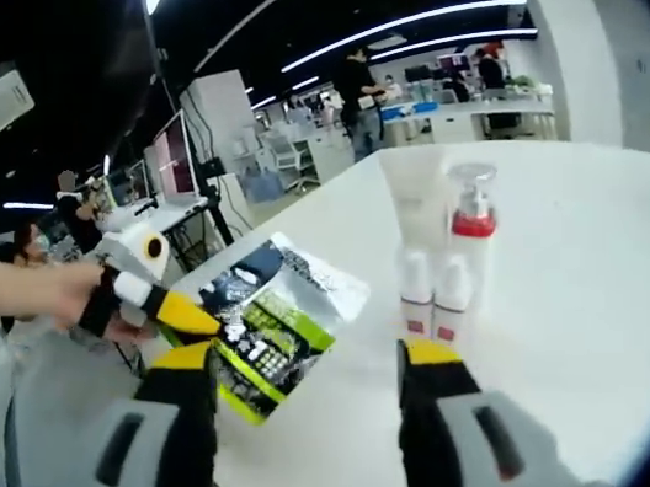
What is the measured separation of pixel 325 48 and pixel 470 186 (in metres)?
5.238

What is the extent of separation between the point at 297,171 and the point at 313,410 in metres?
3.469

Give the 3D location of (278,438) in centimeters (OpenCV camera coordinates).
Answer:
(-3.9, 18.2, 18.6)

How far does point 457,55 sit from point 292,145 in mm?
3437

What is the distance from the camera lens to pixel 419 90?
12.730 feet

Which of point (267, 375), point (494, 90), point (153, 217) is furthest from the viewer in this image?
point (494, 90)

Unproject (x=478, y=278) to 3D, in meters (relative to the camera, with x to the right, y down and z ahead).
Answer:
(0.129, 0.031, 0.188)

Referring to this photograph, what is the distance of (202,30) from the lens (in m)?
2.334

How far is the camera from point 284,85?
437.6 centimetres

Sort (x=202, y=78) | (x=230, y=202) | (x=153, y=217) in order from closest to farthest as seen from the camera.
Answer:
(x=153, y=217)
(x=230, y=202)
(x=202, y=78)

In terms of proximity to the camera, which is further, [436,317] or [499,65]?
[499,65]

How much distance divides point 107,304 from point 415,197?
310mm

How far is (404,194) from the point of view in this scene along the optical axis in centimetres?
21.1

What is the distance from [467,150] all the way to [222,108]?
14.680ft

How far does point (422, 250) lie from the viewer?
188 millimetres

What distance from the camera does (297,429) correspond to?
19.2 centimetres

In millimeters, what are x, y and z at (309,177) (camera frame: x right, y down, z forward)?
(-210, -917, 3516)

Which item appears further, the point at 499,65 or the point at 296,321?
the point at 499,65

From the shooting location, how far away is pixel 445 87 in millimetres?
3288

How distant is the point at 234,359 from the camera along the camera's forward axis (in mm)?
167

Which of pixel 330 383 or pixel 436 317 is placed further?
pixel 330 383

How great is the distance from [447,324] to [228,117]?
4.858 meters

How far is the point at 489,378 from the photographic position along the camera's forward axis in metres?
0.175
